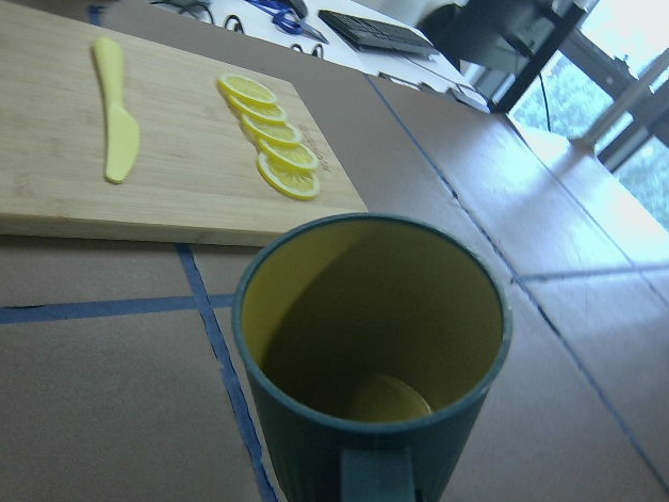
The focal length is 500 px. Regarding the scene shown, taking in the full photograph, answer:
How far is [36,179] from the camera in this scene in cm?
28.8

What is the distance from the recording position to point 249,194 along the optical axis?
38.5cm

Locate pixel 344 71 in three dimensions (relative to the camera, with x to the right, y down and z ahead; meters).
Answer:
(0.015, -0.262, 0.727)

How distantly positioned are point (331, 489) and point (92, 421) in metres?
0.15

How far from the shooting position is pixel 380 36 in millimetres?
1269

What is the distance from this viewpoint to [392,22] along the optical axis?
152.1 centimetres

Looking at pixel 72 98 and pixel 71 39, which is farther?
pixel 71 39

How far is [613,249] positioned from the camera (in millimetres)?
839

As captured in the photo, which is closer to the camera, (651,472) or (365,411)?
(365,411)

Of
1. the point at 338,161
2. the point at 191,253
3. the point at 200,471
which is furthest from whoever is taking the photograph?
the point at 338,161

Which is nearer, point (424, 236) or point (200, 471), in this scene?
point (424, 236)

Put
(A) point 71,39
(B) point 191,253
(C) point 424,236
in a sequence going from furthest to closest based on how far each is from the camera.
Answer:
1. (A) point 71,39
2. (B) point 191,253
3. (C) point 424,236

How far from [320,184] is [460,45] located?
796 millimetres

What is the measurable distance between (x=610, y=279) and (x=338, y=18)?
863mm

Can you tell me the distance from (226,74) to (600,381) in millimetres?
494

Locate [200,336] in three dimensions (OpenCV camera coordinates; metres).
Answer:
(-0.079, 0.051, 0.295)

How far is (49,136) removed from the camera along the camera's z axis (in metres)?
0.32

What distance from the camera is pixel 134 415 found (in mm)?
244

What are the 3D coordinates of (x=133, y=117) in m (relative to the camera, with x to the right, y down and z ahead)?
(-0.150, -0.100, 0.372)

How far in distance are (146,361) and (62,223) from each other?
0.307 feet

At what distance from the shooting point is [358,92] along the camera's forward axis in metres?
0.70

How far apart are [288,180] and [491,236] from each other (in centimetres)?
30.4

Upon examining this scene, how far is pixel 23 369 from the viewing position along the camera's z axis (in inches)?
9.07
